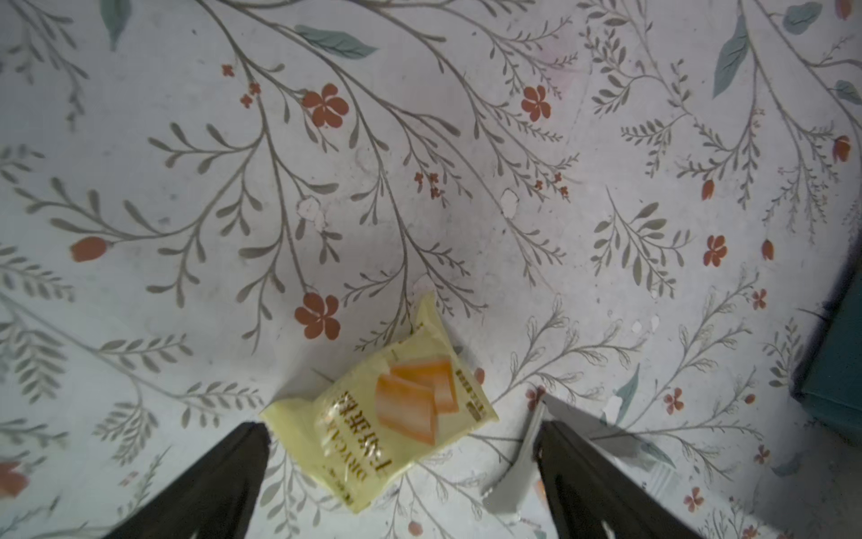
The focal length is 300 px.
Q: What's the remaining forward stroke to the lone yellow packet near (387, 416)? Round it. Tell me briefly.
A: 1 centimeter from the fingertips.
